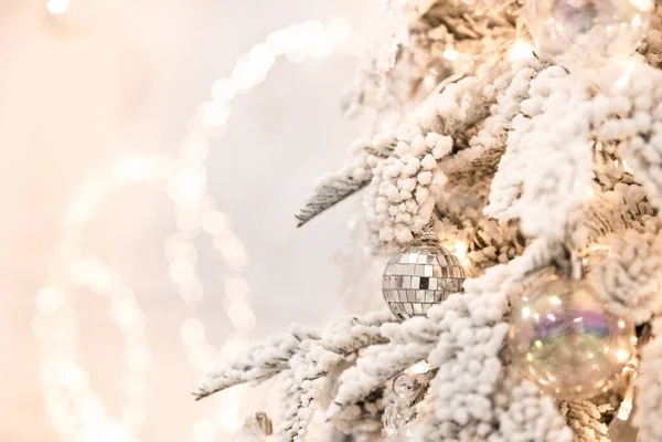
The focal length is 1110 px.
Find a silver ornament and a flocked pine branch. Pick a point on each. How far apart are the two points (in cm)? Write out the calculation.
Silver ornament: at (420, 277), depth ≈ 73.4 cm
Flocked pine branch: at (288, 347), depth ≈ 76.9 cm
Difference across the image ≈ 10.2 cm
Depth difference = 76.9 - 73.4 = 3.5 cm
Total distance = sqrt(difference across the image^2 + depth difference^2) = sqrt(10.2^2 + 3.5^2) = 10.8 cm
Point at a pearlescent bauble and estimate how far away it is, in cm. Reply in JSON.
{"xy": [568, 338], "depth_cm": 61.1}
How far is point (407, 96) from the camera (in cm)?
91.6
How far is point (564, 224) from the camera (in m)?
0.595
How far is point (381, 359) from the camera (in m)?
0.657
